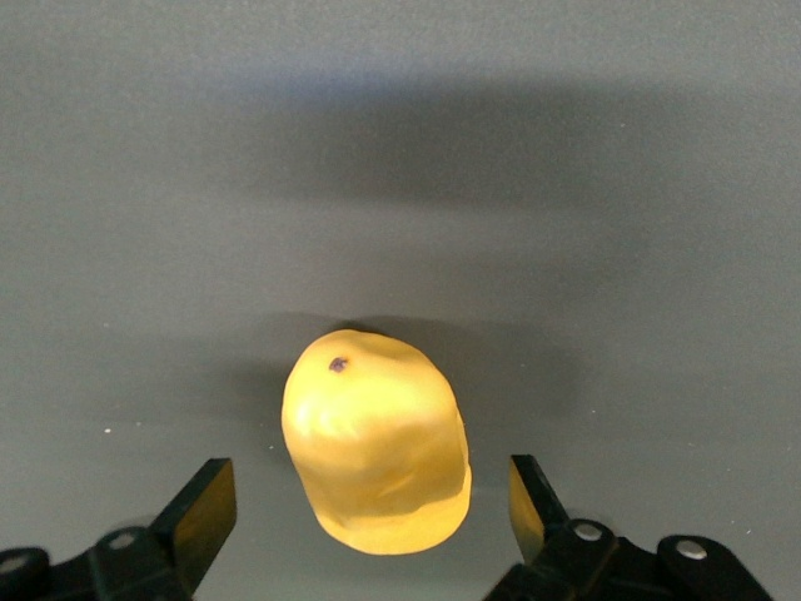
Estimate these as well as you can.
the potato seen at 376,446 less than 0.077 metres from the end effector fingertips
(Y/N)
Y
